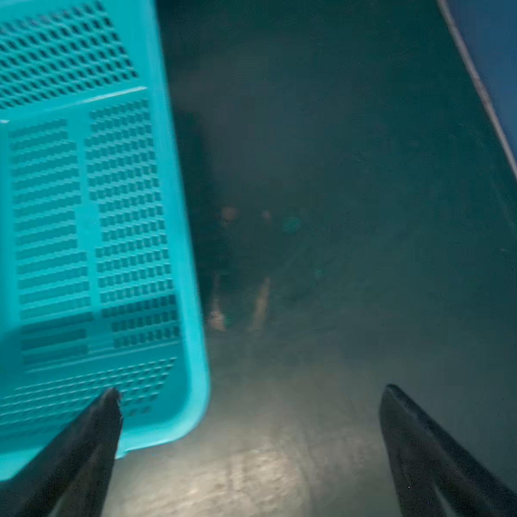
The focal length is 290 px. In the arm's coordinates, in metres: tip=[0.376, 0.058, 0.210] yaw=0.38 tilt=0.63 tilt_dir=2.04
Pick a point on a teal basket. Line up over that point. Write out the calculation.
Teal basket: pixel (21, 295)
Going straight down, the gripper lands at: (253, 329)
Gap right in the picture ≈ -0.245 m
Gap up in the picture ≈ 0.032 m
Picture right, in the arm's axes = (cos(yaw), sin(yaw)) = (cos(0.38), sin(0.38)) = (0.929, 0.371)
Picture up, in the arm's axes = (-sin(yaw), cos(yaw)) = (-0.371, 0.929)
Move = gap right · picture right + gap up · picture up = -0.245 · (0.929, 0.371) + 0.032 · (-0.371, 0.929) = (-0.239, -0.061) m
New position = tip + move = (0.376, 0.058) + (-0.239, -0.061) = (0.137, -0.003) m
Length of the move = √((-0.239)² + (-0.061)²) = 0.247 m
Lined up already (within 0.02 m)? 0.247 ≥ 0.02, so no
